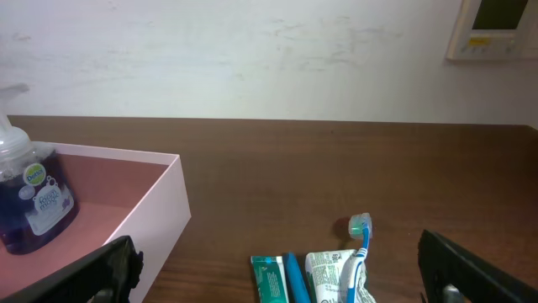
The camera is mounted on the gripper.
<question>If the toothpaste tube at pixel <267, 265> were in the middle of the frame, which direction, left or right, would the camera turn to put the white cap at pixel <15, 144> there instead?</question>
<answer>Left</answer>
<question>Pick the item nearer the photo's right edge: the toothpaste tube at pixel <267, 265> or the white cap at pixel <15, 144>?</question>
<answer>The toothpaste tube</answer>
